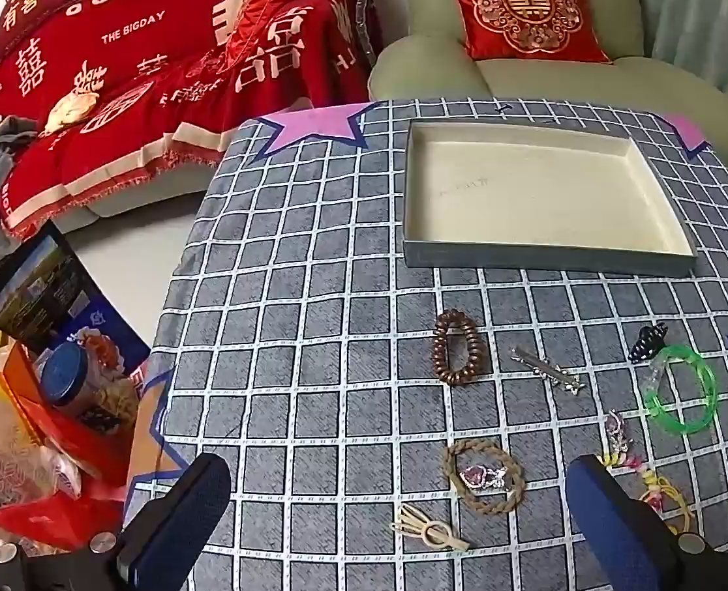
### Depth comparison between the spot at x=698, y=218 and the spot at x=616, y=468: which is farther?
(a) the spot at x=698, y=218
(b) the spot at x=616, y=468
a

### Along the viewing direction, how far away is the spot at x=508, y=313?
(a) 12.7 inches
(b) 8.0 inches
a

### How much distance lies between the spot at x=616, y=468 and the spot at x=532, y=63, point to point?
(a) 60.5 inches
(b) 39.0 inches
b

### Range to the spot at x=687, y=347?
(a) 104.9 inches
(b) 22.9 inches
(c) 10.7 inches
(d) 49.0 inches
c

